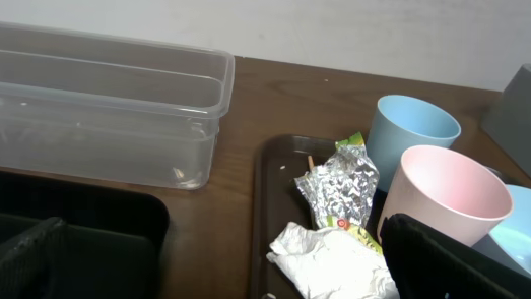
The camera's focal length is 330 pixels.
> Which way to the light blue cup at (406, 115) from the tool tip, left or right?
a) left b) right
b) right
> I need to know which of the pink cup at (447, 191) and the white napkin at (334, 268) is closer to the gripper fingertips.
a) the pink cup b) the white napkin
b) the white napkin
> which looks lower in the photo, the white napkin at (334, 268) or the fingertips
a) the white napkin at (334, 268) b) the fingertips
a) the white napkin at (334, 268)
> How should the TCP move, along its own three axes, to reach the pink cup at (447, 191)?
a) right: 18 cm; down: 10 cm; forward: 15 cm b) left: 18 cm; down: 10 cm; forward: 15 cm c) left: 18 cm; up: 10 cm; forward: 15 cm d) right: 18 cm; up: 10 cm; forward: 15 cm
a) right: 18 cm; down: 10 cm; forward: 15 cm
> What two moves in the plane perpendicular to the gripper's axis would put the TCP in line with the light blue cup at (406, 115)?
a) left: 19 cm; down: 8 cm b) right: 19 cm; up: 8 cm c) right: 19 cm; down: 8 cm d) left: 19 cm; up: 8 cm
c) right: 19 cm; down: 8 cm
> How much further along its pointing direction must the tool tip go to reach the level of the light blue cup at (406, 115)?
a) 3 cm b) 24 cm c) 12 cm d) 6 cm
b) 24 cm
